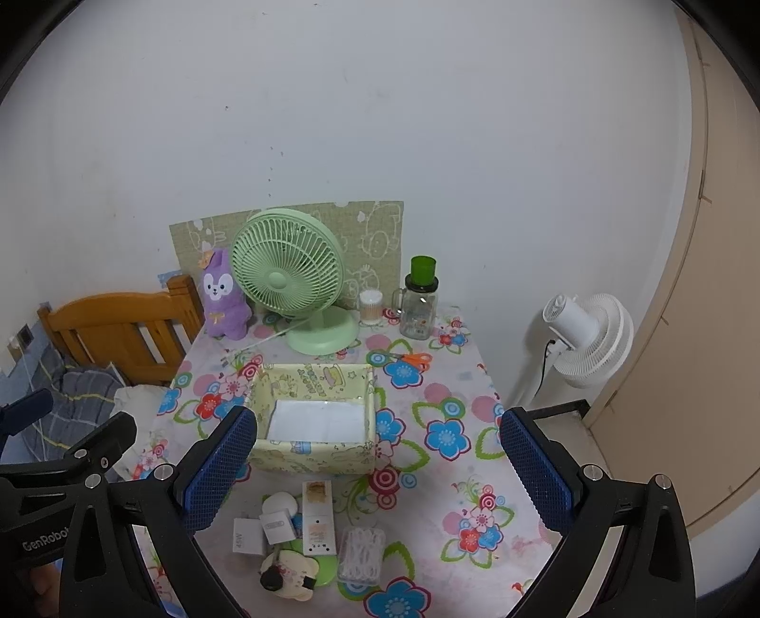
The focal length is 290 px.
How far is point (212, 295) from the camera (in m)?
0.617
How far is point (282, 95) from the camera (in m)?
0.447
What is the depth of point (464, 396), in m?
0.540
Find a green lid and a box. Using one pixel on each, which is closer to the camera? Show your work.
Green lid: pixel (423, 265), depth ≈ 57.5 cm
Box: pixel (275, 382), depth ≈ 48.9 cm
Depths: 48.9 < 57.5
Closer to the camera: box
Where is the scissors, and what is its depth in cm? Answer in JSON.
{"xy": [421, 361], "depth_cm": 61.7}
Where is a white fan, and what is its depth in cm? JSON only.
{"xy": [594, 329], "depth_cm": 64.2}
